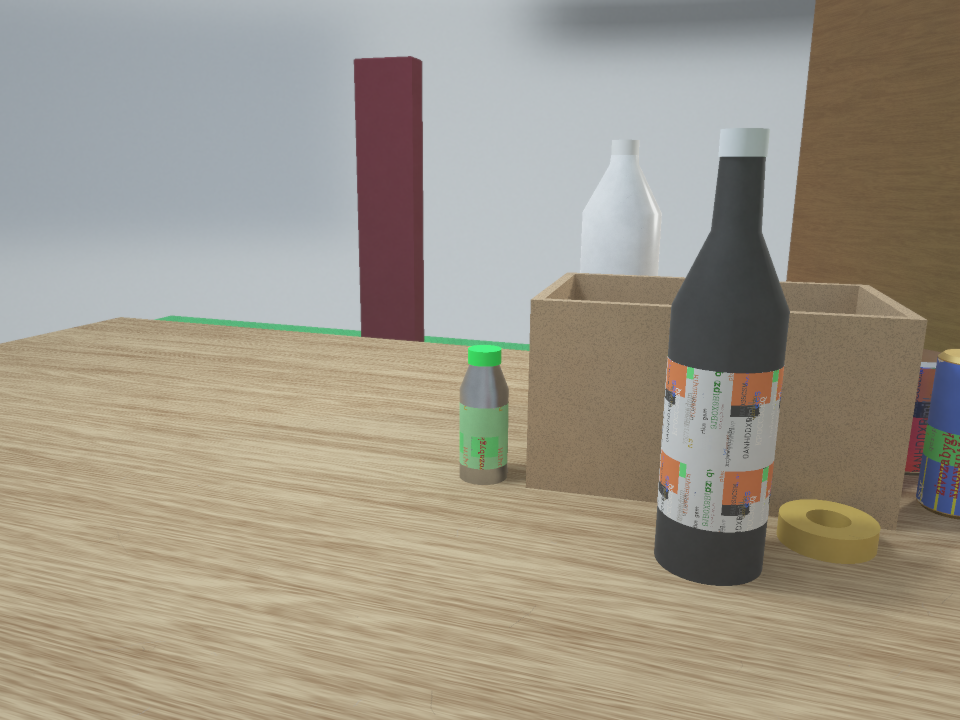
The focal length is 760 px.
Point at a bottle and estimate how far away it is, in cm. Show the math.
Location: (483, 418)
Opposite edges: (484, 345), (484, 484)
Size in the image = 484 - 345 = 139 px
True size ≈ 12.6 cm
Depth = focal length * true size / size in the image = 760 * 12.6 / 139 = 68.9 cm
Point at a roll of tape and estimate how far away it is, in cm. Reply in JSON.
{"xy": [828, 540], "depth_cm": 54.7}
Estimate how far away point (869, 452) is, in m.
0.593
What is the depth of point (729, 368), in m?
0.482
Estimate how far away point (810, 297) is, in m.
0.756
